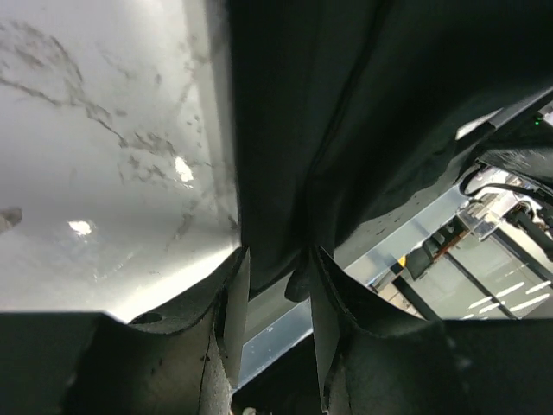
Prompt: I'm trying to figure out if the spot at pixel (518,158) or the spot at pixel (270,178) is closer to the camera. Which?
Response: the spot at pixel (270,178)

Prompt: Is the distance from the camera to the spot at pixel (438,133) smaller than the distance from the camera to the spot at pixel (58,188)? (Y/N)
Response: N

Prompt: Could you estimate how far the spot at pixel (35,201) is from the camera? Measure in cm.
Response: 7.2 centimeters

